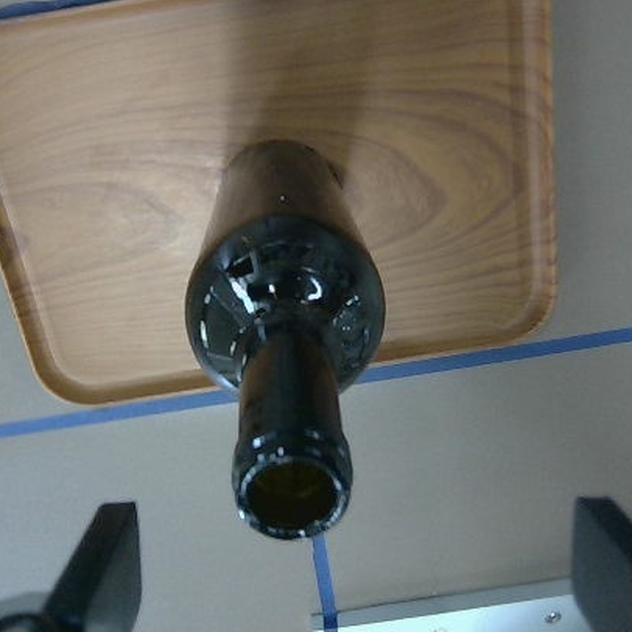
[request] How far must the arm move sideways so the gripper is aligned with the brown wooden tray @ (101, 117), in cm? Answer in JSON. Positive means right.
[reply] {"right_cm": -11.6}
[request] Ignoring left-right and up-down, how far ahead of the fingers along the approach axis is the brown wooden tray, in cm? Answer in JSON.
[reply] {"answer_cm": 23.4}
